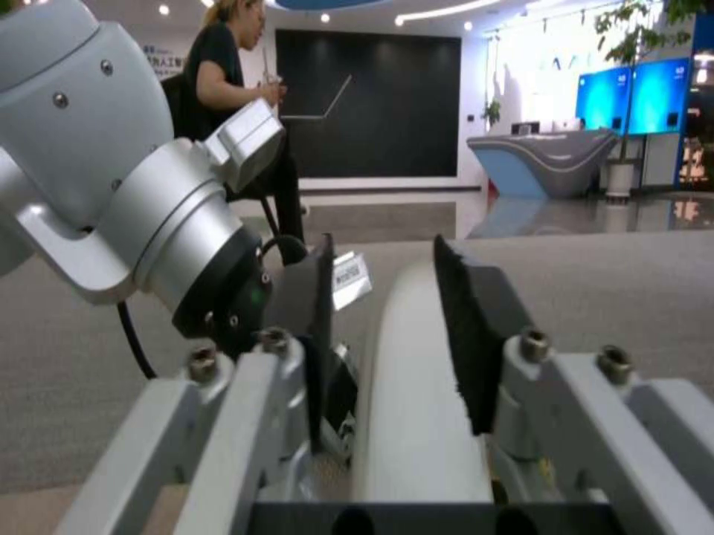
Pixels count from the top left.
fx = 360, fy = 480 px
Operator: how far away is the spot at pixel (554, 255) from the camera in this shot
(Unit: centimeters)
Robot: Approximately 263.8 centimeters.
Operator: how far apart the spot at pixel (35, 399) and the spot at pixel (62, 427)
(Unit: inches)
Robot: My estimate is 8.5 inches.
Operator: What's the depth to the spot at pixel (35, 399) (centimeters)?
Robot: Its depth is about 106.2 centimeters.
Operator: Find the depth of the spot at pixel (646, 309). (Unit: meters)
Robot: It's roughly 1.619 meters from the lens.
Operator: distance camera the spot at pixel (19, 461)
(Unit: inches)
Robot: That's 33.9 inches.
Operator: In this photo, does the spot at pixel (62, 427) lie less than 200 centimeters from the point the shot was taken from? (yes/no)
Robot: Yes
